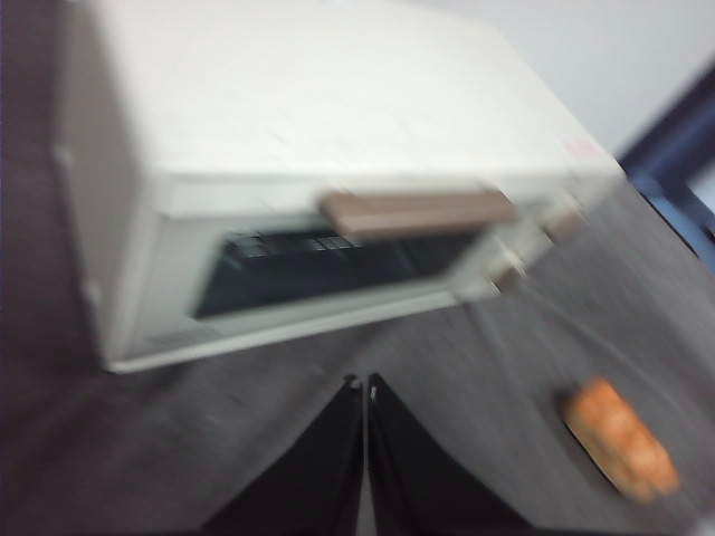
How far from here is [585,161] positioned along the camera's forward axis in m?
0.380

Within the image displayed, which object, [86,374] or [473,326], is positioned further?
[473,326]

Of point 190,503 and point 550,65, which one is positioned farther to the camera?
point 550,65

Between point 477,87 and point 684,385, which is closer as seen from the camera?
point 477,87

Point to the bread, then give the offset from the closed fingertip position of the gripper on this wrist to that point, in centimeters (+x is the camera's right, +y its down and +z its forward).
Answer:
(620, 436), offset (22.7, 12.0, 33.3)

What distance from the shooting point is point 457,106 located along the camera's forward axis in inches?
13.50

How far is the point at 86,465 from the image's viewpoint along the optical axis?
300mm

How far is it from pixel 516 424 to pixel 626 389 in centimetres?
18.4

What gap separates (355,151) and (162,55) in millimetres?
101

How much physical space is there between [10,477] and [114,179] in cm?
18.0

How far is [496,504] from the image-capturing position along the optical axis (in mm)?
69

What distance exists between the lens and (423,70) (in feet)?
1.162

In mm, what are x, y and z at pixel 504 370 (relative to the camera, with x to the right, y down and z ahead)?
(137, 101, 503)

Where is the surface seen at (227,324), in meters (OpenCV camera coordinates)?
(-0.090, 0.036, 0.330)

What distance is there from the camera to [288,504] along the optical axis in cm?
7.1

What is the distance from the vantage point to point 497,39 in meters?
0.464

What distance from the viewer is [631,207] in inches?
35.03

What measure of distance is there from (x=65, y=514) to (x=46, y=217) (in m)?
0.218
